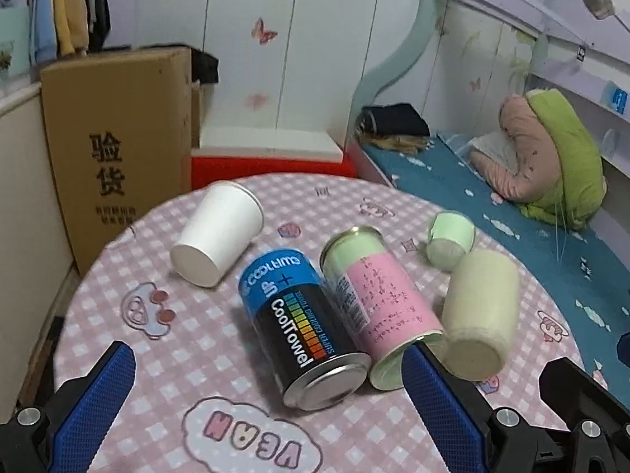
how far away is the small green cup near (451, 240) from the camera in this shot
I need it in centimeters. That's 34.4 cm.
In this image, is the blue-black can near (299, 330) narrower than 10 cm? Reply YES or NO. YES
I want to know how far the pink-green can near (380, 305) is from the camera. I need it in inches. I'd estimate 9.5 in.
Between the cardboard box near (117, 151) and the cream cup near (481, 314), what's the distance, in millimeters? I get 1024 mm.
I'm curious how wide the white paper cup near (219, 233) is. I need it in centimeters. roughly 6.1 cm
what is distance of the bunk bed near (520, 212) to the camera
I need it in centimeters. Estimated at 118.8 cm.
